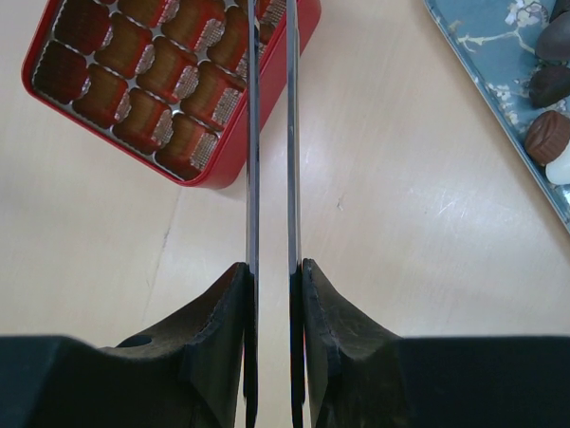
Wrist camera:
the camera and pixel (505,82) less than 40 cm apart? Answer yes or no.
Yes
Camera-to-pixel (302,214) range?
Approximately 31.0 cm.
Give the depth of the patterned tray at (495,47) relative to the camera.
Estimated at 27.0 cm.
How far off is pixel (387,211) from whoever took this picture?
Estimated at 29.4 cm.
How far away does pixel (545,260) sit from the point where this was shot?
Estimated at 26.8 cm.
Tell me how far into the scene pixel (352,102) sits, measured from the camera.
About 29.9 cm.
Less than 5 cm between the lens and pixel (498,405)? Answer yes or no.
Yes
